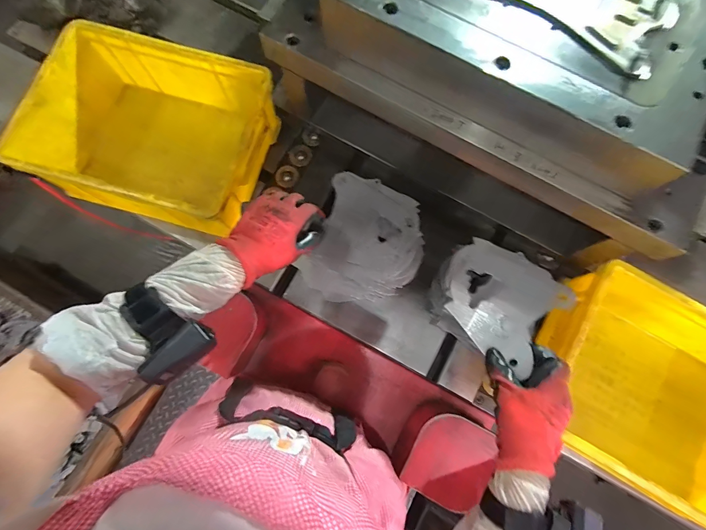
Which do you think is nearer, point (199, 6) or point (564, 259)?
point (564, 259)

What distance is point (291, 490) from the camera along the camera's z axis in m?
0.22

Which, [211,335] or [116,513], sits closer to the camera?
[116,513]

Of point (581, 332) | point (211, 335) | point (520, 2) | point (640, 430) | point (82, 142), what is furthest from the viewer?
point (82, 142)

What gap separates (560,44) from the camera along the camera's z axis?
0.39 metres

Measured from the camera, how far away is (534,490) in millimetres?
315

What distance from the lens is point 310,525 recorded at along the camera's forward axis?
20.8 centimetres

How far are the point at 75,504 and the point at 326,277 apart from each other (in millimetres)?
375

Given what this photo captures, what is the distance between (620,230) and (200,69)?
0.69m

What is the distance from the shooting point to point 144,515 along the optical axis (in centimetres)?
17.9

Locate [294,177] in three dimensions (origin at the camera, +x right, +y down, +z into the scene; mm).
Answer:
(-112, -169, 649)

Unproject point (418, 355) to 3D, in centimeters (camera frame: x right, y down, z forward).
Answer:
(11.3, 15.4, 56.7)

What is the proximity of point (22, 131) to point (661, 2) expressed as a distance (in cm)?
90.2

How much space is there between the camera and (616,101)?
37.3cm

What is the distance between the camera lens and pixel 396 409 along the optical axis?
581 mm

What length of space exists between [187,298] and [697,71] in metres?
0.64

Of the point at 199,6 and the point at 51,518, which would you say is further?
the point at 199,6

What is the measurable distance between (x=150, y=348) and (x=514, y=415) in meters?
0.38

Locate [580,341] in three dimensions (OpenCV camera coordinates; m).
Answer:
(0.309, 0.103, 0.447)

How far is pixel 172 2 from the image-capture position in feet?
2.31

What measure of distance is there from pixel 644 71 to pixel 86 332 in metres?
0.65

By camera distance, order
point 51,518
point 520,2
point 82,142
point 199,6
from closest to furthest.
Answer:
point 51,518
point 520,2
point 82,142
point 199,6

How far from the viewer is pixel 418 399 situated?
577mm
